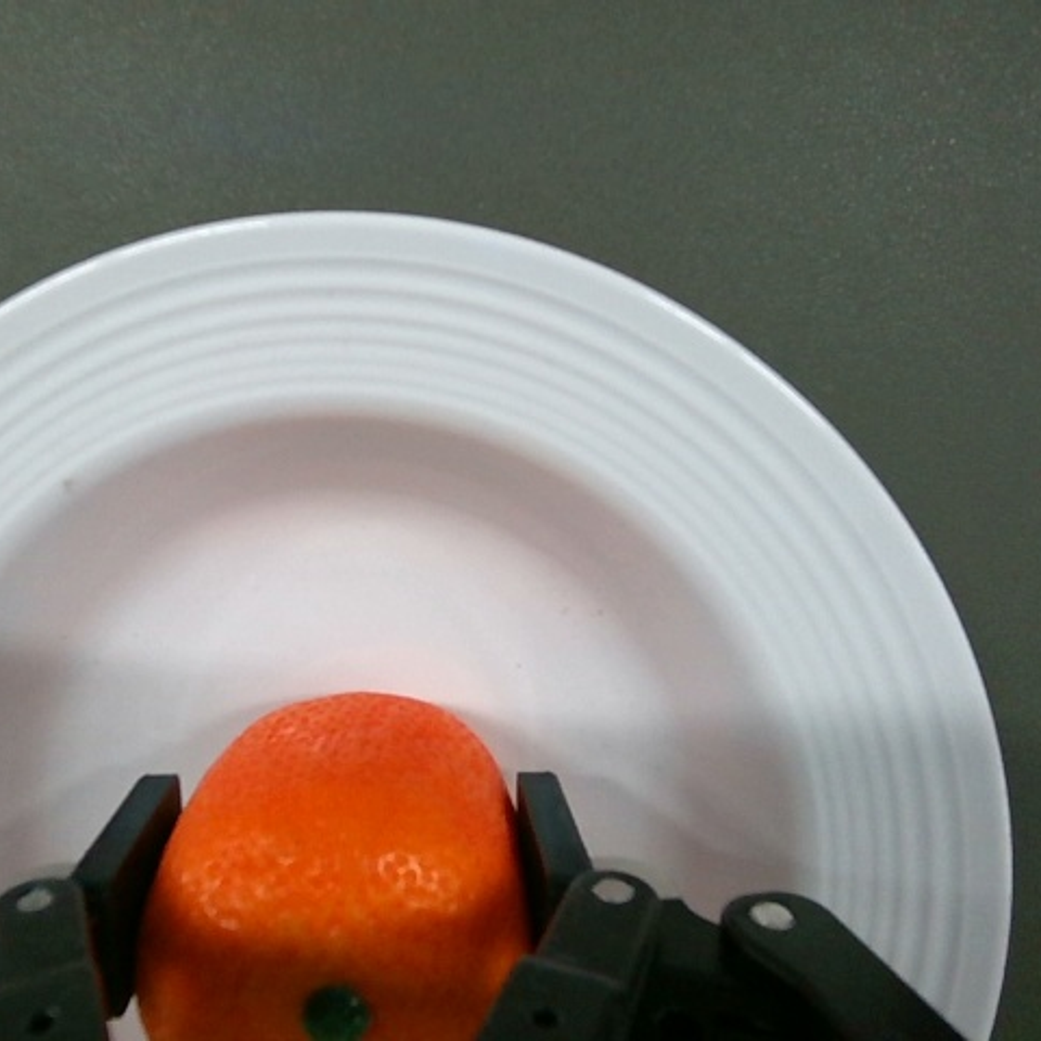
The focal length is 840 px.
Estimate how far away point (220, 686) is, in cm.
16.5
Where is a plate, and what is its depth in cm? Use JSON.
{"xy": [254, 465], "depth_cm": 15.1}
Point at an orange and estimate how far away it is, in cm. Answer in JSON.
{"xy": [337, 901], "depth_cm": 11.2}
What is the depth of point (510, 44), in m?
0.158
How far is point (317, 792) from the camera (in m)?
0.123
